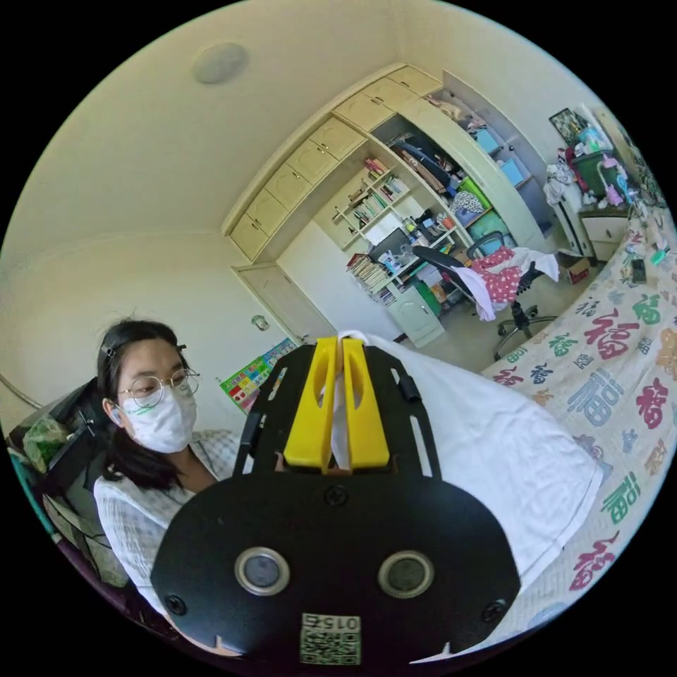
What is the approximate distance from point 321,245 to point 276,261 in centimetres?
74.7

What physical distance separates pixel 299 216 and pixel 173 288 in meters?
1.563

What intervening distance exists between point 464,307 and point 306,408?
2.482 m

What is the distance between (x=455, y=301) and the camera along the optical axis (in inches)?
86.27

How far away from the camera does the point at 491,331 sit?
1349mm

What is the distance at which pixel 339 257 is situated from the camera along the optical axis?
92.64 inches

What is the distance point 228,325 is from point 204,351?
355 mm

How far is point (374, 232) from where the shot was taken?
210.0 cm

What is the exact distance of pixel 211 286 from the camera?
61.08 inches

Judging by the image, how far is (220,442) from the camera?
1.533ft

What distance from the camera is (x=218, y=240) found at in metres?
1.973

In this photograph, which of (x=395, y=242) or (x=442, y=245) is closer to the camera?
(x=442, y=245)

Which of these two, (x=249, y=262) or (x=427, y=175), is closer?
(x=427, y=175)

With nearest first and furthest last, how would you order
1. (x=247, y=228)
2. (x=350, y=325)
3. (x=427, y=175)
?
(x=427, y=175) < (x=247, y=228) < (x=350, y=325)

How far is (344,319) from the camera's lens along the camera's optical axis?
8.787 ft

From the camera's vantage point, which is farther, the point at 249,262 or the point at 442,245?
the point at 249,262

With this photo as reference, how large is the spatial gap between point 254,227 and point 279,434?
2.610 meters

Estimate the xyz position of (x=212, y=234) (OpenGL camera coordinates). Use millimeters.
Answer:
(-1570, 1344, -1936)

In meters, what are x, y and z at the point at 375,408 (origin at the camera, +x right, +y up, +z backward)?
(0.014, -0.026, -0.075)

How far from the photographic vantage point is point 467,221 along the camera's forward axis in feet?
4.679

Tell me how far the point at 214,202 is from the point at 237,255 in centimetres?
70.8

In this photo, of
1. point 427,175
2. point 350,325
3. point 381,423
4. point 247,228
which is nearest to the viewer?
point 381,423

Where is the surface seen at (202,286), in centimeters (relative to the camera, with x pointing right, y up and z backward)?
(-122.0, 50.3, -146.8)
